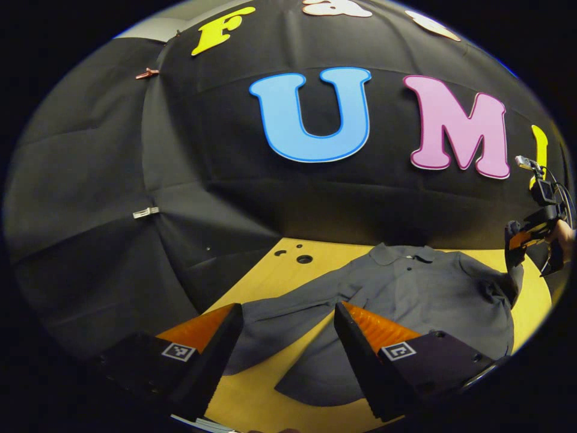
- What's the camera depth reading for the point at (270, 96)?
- 44.3 centimetres
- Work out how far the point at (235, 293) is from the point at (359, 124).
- 58.2 centimetres
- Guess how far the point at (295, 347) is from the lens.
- 27.4 centimetres
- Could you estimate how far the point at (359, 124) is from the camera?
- 41.1 centimetres
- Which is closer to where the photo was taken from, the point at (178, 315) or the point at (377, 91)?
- the point at (377, 91)
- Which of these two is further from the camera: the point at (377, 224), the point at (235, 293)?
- the point at (377, 224)
